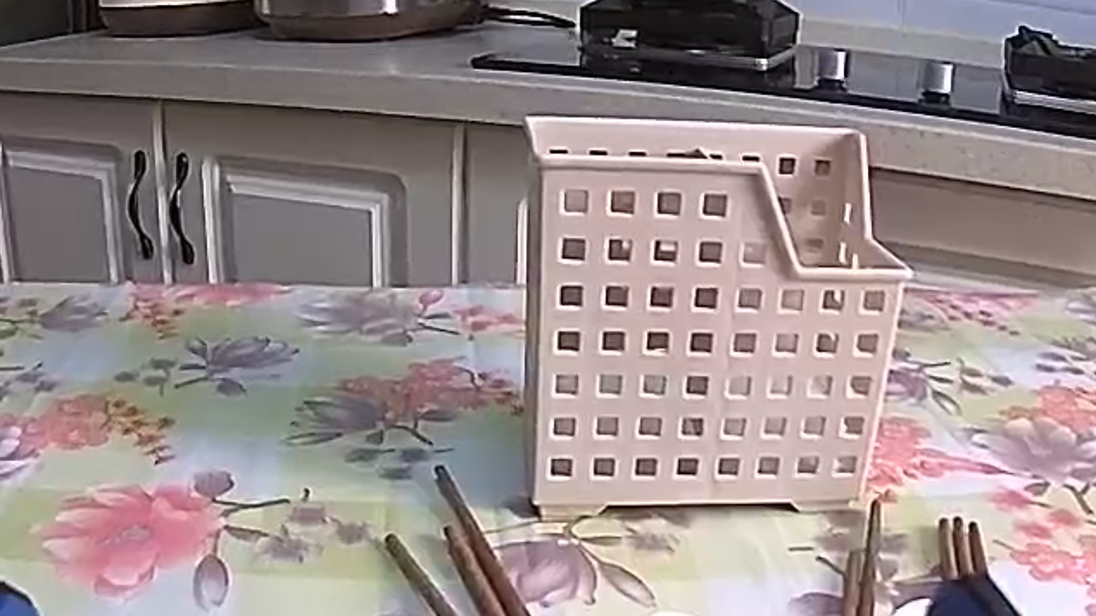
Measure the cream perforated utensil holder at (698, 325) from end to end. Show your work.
Real size ≈ 16.3 cm
Edges: (717, 124), (719, 502)
Size in pixels = √((719 − 717)² + (502 − 124)²) = 378 px
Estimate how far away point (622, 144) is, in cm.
45.6
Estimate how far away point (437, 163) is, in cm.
104.3
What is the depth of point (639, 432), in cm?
41.8
